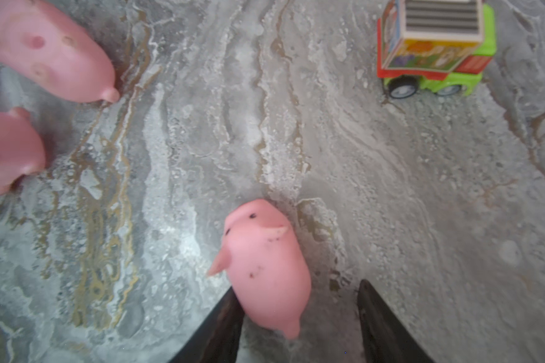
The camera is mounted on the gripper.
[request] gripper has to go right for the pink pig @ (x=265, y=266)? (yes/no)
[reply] no
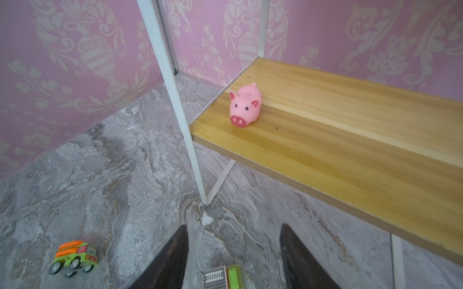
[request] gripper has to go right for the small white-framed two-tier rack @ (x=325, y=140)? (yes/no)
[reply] yes
